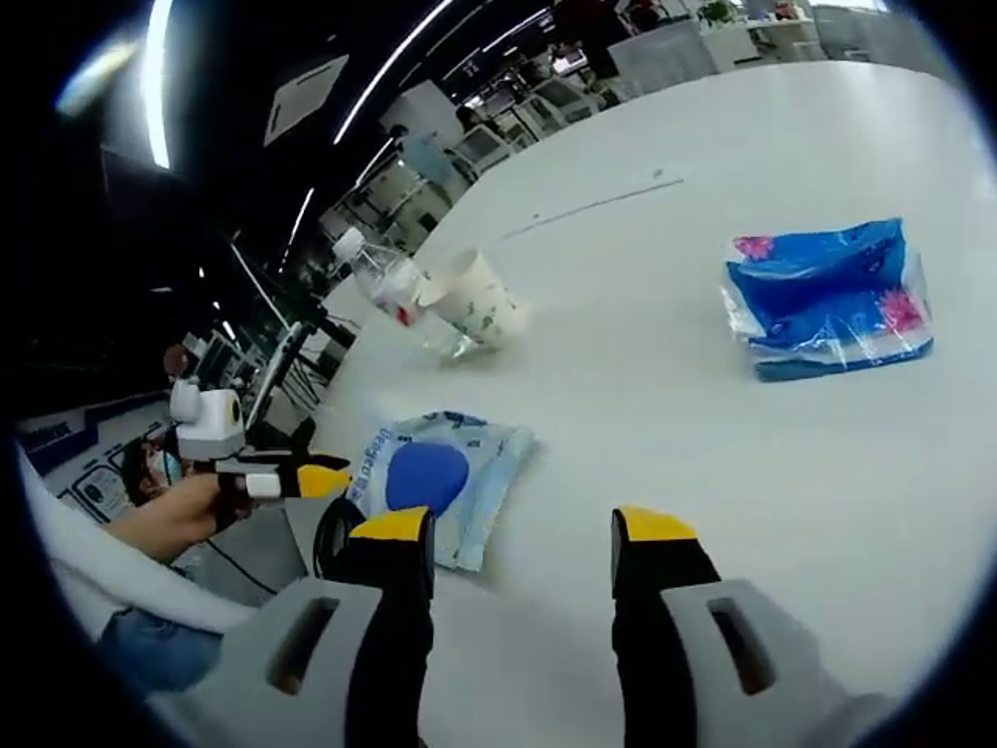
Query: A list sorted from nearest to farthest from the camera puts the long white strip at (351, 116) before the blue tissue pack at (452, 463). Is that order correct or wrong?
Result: wrong
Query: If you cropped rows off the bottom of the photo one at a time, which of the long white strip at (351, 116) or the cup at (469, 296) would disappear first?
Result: the cup
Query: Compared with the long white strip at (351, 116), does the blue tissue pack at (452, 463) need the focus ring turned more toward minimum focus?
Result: yes
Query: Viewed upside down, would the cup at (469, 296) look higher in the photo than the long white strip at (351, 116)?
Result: yes
